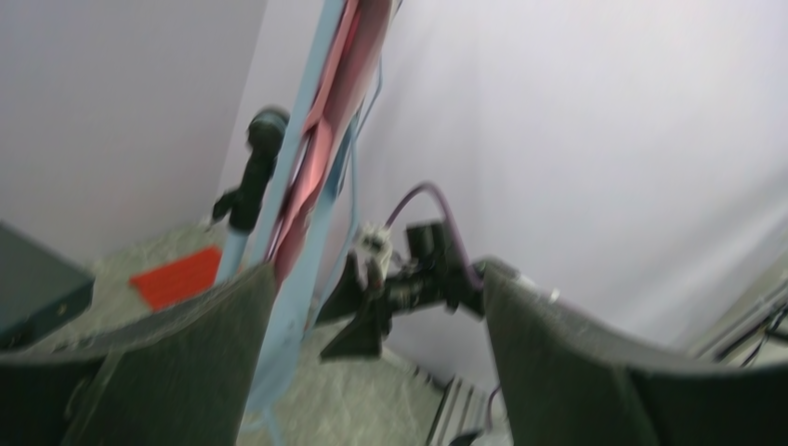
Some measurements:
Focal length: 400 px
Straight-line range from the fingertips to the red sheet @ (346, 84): 6.7 cm.
